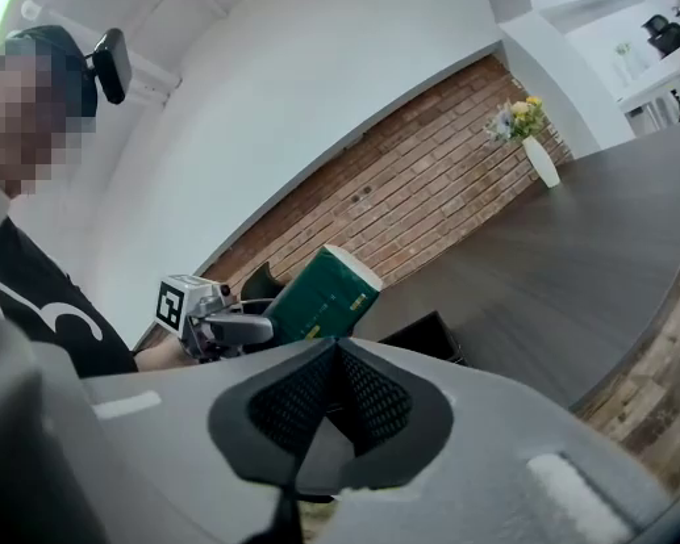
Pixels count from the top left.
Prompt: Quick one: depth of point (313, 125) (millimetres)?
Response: 713 mm

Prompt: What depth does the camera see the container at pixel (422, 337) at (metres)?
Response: 0.319 m

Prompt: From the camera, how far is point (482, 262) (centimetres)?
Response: 51.2 cm

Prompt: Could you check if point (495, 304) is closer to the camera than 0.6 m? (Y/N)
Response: Y

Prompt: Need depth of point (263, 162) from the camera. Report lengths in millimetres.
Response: 800 mm

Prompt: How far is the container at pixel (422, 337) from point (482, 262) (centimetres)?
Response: 36.2 cm

